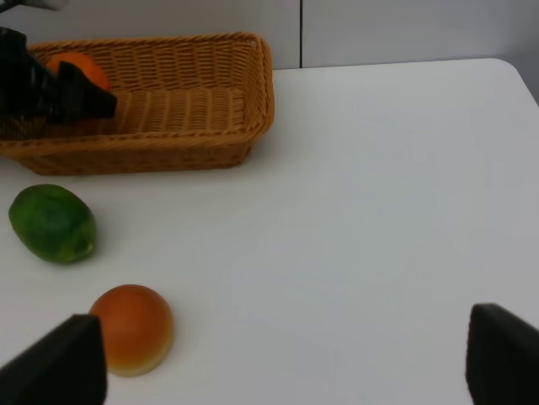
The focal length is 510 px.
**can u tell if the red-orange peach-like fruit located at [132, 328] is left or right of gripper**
Going by the photo, left.

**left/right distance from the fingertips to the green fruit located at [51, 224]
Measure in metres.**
Should be 0.179 metres to the left.

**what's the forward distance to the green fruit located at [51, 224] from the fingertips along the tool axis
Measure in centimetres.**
Approximately 30.4 centimetres.

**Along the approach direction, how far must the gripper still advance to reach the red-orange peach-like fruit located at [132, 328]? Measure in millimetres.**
Still 215 millimetres.

